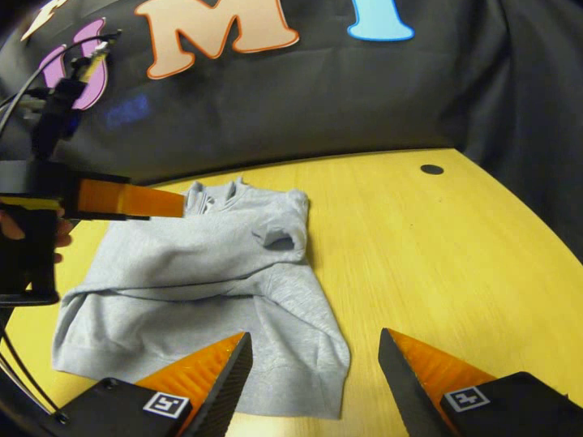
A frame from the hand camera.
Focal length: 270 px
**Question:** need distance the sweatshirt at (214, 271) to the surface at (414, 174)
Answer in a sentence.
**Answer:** In the real scene, the sweatshirt at (214, 271) and the surface at (414, 174) are separated by 44.2 cm, point to point.

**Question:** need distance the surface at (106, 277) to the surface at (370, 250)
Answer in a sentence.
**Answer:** In the real scene, the surface at (106, 277) and the surface at (370, 250) are separated by 39.6 cm, point to point.

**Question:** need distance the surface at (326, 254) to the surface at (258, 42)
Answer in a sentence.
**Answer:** In the real scene, the surface at (326, 254) and the surface at (258, 42) are separated by 56.5 cm, point to point.

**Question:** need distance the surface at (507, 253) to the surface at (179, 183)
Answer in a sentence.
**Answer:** In the real scene, the surface at (507, 253) and the surface at (179, 183) are separated by 74.4 cm, point to point.

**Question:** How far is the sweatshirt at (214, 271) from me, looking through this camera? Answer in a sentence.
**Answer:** The sweatshirt at (214, 271) lies at roughly 30.5 cm from the camera.

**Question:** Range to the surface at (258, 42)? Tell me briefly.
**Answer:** The scene depth at the surface at (258, 42) is 48.2 cm.

